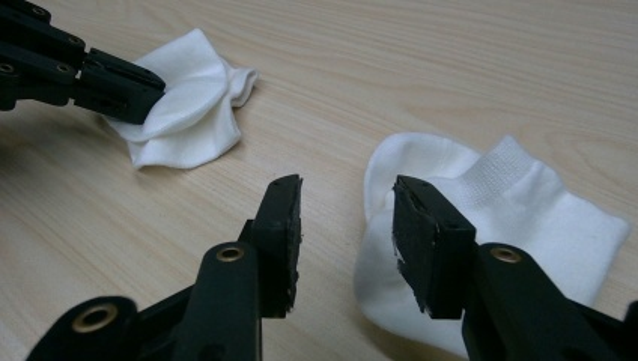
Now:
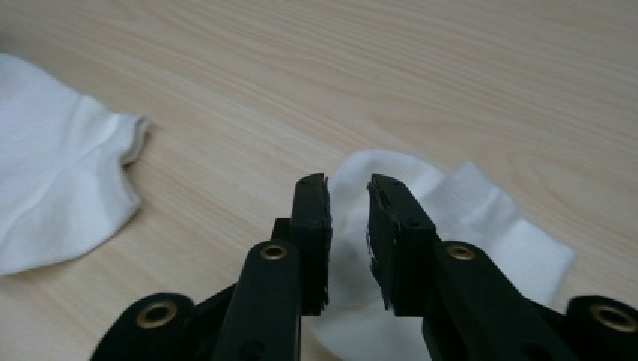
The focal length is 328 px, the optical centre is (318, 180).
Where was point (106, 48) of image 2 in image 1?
hidden
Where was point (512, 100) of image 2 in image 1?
[546, 82]
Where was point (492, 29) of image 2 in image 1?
[521, 15]
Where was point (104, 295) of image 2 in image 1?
[157, 278]
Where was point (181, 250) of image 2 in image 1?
[226, 236]
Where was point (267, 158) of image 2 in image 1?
[302, 149]
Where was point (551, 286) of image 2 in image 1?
[605, 257]
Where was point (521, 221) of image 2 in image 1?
[566, 195]
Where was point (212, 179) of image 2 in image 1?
[252, 170]
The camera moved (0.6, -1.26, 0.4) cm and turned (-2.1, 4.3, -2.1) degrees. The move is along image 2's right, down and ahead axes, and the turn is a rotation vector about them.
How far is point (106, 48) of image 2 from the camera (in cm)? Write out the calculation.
In image 1: hidden, so can't triangulate
Estimated depth ≈ 22.8 cm
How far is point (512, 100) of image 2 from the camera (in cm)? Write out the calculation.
In image 1: (546, 82)
Lens distortion: small
Without the rotation = (546, 82) rotated by (2.1, -4.3, 2.1) degrees = (517, 82)
Shift in y = 82 - 100 = -18 px
Pixels from centre = 82 - 180 = -98 px
Depth = (focal length × move down - pixels from centre × move ahead) / shift = (328 × (-1.26) - (-98) × 0.4) / (-18) = (-413.28 - (-39.2)) / (-18) = -374.08 / (-18) = 20.8 cm
